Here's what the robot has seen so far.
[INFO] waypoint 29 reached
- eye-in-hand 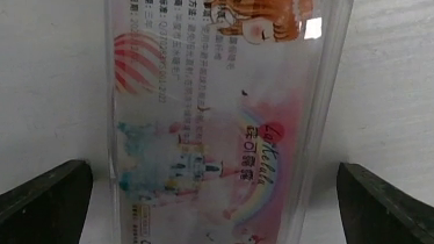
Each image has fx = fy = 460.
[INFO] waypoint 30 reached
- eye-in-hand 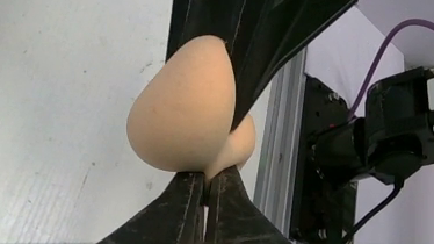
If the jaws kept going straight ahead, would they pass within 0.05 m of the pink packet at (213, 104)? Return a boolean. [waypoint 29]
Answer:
true
